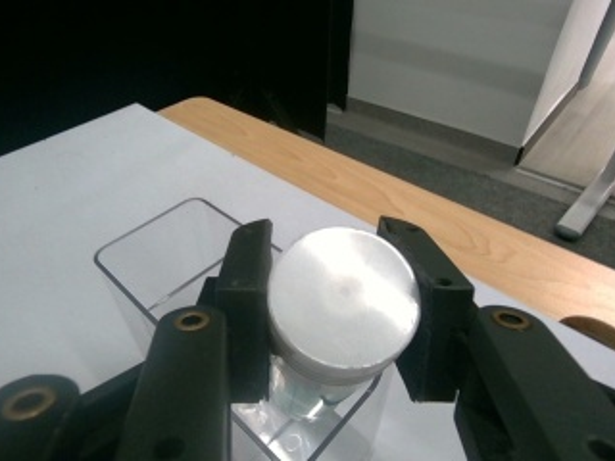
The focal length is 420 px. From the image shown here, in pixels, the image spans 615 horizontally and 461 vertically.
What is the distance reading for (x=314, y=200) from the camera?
0.378 metres

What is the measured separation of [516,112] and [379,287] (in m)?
1.735

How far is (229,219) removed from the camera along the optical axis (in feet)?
0.718

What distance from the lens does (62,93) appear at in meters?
0.779

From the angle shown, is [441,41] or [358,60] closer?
[441,41]

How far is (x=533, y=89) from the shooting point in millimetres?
1501

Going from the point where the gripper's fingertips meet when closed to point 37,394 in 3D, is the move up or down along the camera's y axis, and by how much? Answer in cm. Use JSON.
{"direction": "down", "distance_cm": 1.6}

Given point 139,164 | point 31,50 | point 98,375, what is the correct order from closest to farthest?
1. point 98,375
2. point 139,164
3. point 31,50

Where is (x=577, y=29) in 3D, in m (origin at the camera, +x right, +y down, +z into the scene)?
(0.943, -0.704, 1.498)

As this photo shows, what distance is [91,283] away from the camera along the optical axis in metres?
0.305

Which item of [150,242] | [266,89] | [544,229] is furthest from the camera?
[544,229]

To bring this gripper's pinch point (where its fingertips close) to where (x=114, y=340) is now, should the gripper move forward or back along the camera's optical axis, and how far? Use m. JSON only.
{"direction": "forward", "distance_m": 0.154}

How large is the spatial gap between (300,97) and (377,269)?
131.7cm

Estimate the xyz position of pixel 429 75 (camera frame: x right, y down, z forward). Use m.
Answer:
(0.487, -0.621, 1.696)

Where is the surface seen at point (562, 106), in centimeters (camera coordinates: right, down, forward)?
(113.4, -55.4, 190.9)

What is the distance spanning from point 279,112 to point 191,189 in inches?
38.66

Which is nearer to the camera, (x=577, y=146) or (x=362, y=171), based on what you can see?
(x=362, y=171)

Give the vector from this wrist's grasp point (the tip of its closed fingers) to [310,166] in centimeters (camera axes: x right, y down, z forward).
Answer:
(-0.1, -7.7, 34.5)

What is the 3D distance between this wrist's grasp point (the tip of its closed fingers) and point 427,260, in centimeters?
3.4

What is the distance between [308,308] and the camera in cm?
7.9

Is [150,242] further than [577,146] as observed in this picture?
No

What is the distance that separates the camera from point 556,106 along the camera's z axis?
1.804 m

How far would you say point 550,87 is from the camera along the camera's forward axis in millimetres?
1588

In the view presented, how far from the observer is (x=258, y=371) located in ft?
0.253

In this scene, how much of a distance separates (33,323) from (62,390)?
10.74 inches

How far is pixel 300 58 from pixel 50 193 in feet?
3.324

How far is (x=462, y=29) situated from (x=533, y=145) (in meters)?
0.554
